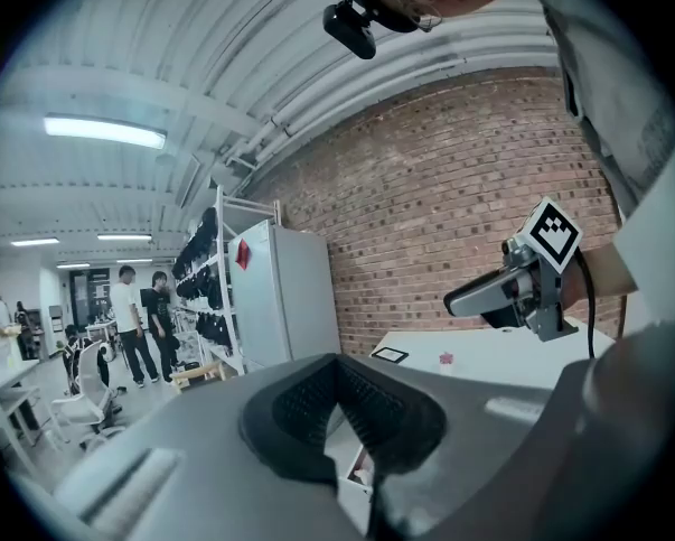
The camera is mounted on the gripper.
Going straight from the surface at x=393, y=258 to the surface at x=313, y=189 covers 92.6 centimeters.
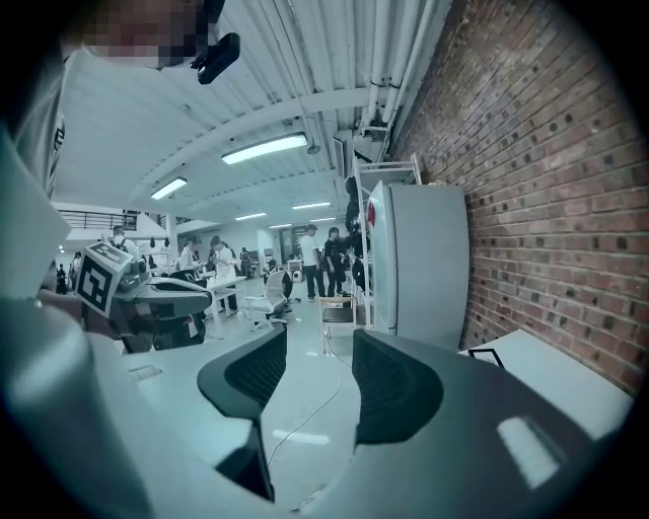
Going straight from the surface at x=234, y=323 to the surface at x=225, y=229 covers 282.9 centimeters.
